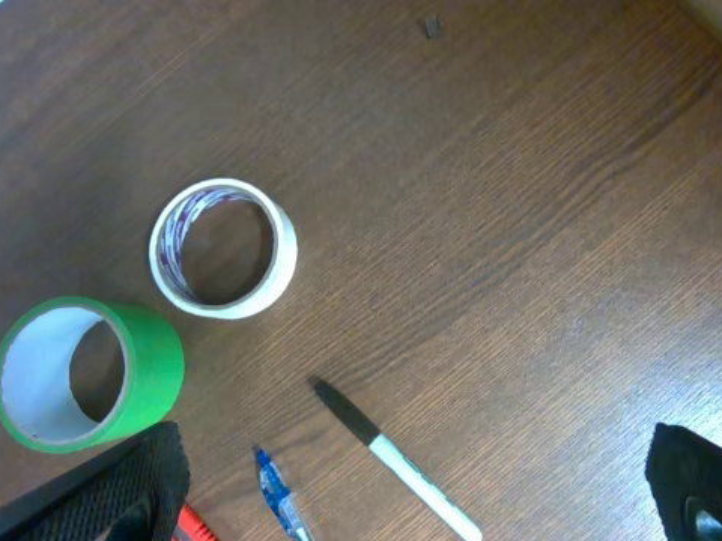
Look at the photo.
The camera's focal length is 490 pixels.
Query: Measure the sideways offset of the green tape roll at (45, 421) from the jaws. Tell me briefly.
Result: My estimate is 23 centimeters left.
Query: For the blue pen, what's the left/right correction for the gripper? Tell me briefly.
Result: About 9 centimeters left, I think.
Query: How far ahead along the tool axis is the green tape roll from the TCP? Tell me briefly.
Result: That'd be 15 centimeters.
Query: How far must you still advance to be level with the blue pen? Tell me briefly.
Result: Looks like 14 centimeters.
